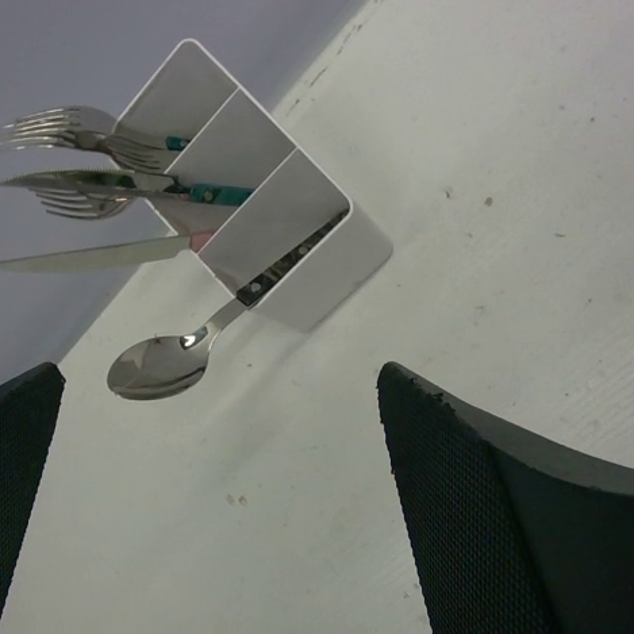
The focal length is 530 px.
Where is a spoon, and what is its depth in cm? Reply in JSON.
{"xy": [160, 367], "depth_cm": 28.5}
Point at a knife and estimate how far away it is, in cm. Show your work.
Position in the image: (142, 252)
Opposite edges: (8, 270), (205, 243)
Span in the image = √((205 − 8)² + (270 − 243)²) = 199 px
Physical span ≈ 11.9 cm
Depth = focal length × physical span ÷ span in the image = 530 × 11.9 ÷ 199 = 31.7 cm
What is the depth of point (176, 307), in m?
0.470
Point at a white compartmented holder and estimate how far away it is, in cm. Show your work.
Position in the image: (193, 100)
Opposite edges: (140, 91), (341, 299)
Span in the image = √((341 − 140)² + (299 − 91)²) = 289 px
Physical span ≈ 19.6 cm
Depth = focal length × physical span ÷ span in the image = 530 × 19.6 ÷ 289 = 35.9 cm
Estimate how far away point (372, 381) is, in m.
0.346
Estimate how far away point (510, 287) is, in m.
0.311
